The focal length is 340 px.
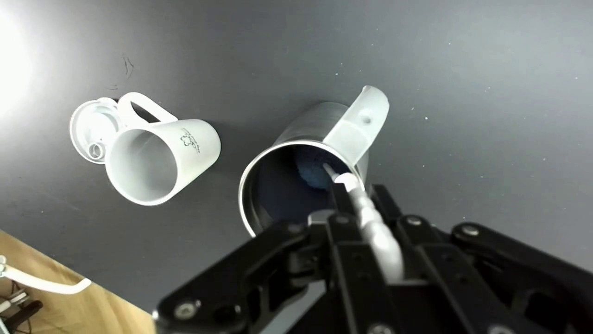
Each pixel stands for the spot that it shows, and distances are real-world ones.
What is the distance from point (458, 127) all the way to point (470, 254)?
33.4 cm

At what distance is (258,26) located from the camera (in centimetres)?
41.8

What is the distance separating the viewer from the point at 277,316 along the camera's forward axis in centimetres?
11.1

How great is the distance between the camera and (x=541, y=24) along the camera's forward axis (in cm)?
36.9

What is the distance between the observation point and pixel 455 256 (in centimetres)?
9.9

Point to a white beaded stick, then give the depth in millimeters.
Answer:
[377,231], 126 millimeters

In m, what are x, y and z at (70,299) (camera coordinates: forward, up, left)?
(1.600, -0.614, 1.071)

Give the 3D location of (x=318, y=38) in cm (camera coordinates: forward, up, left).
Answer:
(41.0, 15.7, -2.4)

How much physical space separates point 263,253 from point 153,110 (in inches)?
14.12

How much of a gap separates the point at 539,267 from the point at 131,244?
1.834 ft

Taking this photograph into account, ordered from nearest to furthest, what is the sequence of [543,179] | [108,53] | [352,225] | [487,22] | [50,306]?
[352,225]
[487,22]
[543,179]
[108,53]
[50,306]

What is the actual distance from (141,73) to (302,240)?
0.43 metres

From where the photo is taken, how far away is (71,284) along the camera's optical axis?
5.155ft

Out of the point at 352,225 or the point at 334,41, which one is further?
the point at 334,41

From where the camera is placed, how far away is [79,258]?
22.14 inches

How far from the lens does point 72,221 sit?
545 mm

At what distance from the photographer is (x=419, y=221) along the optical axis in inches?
5.06

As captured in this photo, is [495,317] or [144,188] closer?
[495,317]
